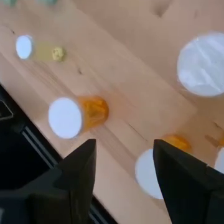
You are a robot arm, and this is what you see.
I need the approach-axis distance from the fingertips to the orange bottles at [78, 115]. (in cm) about 9.3 cm
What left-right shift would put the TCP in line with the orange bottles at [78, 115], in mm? left by 41 mm
